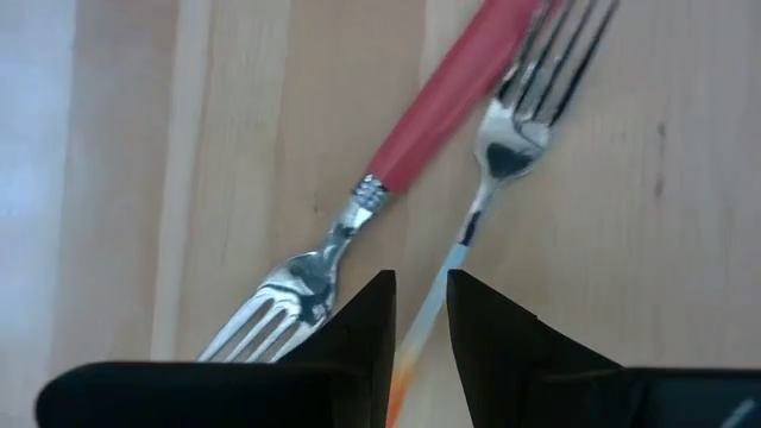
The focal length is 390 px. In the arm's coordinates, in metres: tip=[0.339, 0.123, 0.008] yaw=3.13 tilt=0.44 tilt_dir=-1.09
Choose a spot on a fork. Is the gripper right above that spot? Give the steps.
Fork: pixel (529, 100)
Spot straight below the gripper: (426, 277)
Offset right in the picture ≈ 0.033 m
Offset up in the picture ≈ 0.056 m
Picture right, in the arm's axes = (cos(yaw), sin(yaw)) = (cos(3.13), sin(3.13)) = (-1.000, 0.012)
Picture up, in the arm's axes = (-sin(yaw), cos(yaw)) = (-0.012, -1.000)
Move = offset right · picture right + offset up · picture up = 0.033 · (-1.000, 0.012) + 0.056 · (-0.012, -1.000) = (-0.034, -0.056) m
New position = tip + move = (0.339, 0.123) + (-0.034, -0.056) = (0.305, 0.067) m
Distance to move = √((-0.034)² + (-0.056)²) = 0.066 m
Lined up (within 0.02 m)? 0.066 ≥ 0.02, so no
